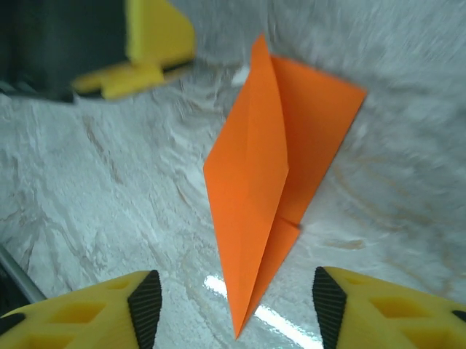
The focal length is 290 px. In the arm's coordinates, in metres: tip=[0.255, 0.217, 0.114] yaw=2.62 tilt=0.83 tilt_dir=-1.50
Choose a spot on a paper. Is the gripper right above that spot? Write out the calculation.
Paper: at (293, 112)
Spot straight below the gripper: (322, 259)
Error right in the picture ≈ -0.010 m
Error up in the picture ≈ 0.100 m
Picture right, in the arm's axes = (cos(yaw), sin(yaw)) = (cos(2.62), sin(2.62)) = (-0.867, 0.498)
Picture up, in the arm's axes = (-sin(yaw), cos(yaw)) = (-0.498, -0.867)
Move = error right × picture right + error up × picture up = -0.010 × (-0.867, 0.498) + 0.100 × (-0.498, -0.867) = (-0.041, -0.092) m
Target = tip + move = (0.255, 0.217) + (-0.041, -0.092) = (0.214, 0.125) m
Length of the move = √((-0.041)² + (-0.092)²) = 0.101 m
Lined up (within 0.02 m)? 0.101 ≥ 0.02, so no
